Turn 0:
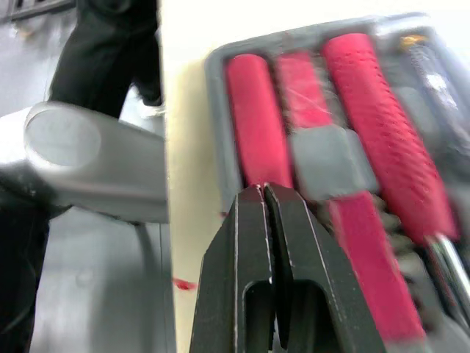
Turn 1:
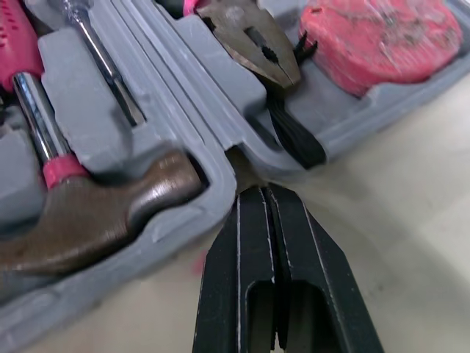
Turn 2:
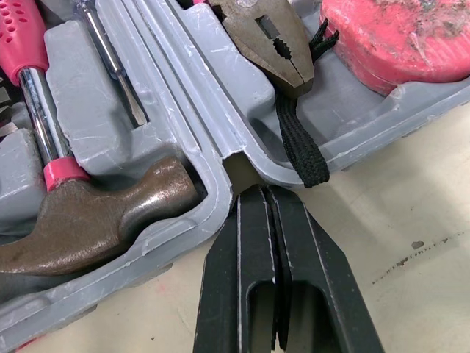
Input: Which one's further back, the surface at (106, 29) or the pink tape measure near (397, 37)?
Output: Farther: the surface at (106, 29)
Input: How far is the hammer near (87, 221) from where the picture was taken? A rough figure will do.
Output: That's 0.08 m.
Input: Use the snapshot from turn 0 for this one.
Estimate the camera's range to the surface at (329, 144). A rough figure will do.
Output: 0.11 m from the camera.
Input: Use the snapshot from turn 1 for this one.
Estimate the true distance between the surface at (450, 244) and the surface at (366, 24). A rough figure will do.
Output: Roughly 0.09 m in a straight line.
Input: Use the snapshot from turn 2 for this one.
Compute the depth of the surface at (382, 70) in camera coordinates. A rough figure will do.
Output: Estimated at 0.10 m.
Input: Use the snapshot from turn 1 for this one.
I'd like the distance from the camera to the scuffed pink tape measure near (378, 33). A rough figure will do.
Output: Its depth is about 0.11 m.
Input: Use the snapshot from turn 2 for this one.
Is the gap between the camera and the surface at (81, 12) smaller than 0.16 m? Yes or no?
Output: Yes.
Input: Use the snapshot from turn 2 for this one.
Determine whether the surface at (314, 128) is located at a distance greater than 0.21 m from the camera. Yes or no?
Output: No.
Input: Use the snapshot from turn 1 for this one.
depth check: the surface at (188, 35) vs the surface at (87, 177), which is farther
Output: That's the surface at (188, 35).
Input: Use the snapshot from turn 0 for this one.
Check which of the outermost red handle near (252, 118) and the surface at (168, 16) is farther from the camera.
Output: The surface at (168, 16) lies farther out.
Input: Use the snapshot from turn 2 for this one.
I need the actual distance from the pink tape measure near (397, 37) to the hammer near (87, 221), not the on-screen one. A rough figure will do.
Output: Roughly 0.11 m.
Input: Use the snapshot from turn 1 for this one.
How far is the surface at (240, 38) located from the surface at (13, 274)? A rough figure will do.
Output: Straight line: 0.11 m.
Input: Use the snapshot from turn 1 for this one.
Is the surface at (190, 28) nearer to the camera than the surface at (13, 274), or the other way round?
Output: The surface at (13, 274).
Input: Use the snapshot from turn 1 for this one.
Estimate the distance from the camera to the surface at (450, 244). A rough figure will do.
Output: Depth: 0.10 m.
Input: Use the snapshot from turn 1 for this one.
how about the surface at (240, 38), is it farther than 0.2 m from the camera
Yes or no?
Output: No.
